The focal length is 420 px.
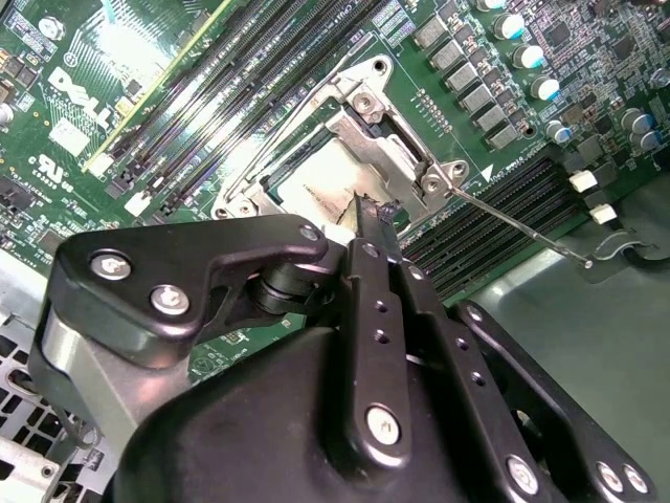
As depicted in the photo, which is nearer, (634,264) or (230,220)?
(230,220)

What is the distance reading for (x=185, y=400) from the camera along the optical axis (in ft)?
0.206

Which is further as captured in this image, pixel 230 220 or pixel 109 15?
pixel 109 15

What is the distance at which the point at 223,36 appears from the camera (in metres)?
0.153

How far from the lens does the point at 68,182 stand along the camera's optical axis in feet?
0.604

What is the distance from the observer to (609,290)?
0.567ft

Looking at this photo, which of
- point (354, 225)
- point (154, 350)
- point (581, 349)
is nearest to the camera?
point (154, 350)

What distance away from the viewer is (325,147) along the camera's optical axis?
0.555 feet

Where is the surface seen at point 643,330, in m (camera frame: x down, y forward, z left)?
(0.030, 0.153, -0.115)

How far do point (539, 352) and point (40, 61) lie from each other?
0.765 ft

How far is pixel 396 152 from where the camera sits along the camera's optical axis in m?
0.163

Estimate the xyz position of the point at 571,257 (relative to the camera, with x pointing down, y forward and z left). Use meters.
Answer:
(0.004, 0.194, -0.112)

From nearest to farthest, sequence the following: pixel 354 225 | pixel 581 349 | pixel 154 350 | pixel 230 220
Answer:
pixel 154 350
pixel 230 220
pixel 354 225
pixel 581 349

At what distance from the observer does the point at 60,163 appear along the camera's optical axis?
180mm

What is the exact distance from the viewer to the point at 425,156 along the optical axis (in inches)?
6.86

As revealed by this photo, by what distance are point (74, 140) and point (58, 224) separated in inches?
1.78

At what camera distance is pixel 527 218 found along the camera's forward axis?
0.635 feet

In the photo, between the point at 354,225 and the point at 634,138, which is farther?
the point at 634,138

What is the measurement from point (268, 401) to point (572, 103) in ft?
0.560

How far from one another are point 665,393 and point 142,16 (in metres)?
0.224

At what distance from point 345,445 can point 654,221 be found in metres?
0.182

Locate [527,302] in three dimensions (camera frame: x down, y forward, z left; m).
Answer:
(0.025, 0.197, -0.093)

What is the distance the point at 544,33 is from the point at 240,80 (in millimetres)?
118
